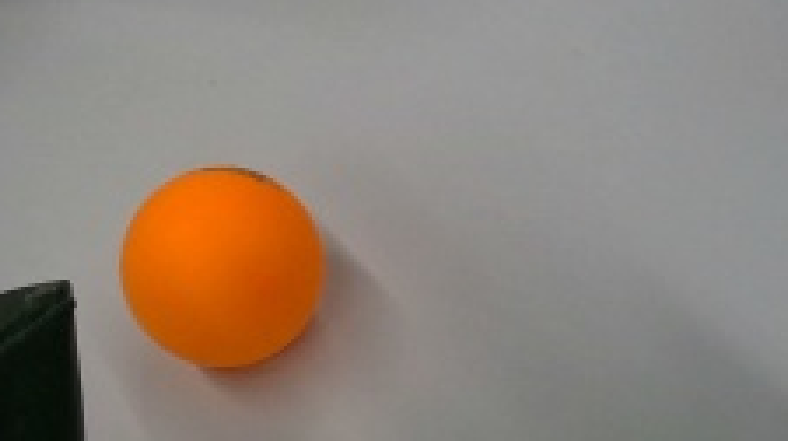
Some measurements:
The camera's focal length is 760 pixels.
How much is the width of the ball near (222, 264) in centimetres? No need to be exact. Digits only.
4
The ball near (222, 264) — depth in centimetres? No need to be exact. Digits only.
14
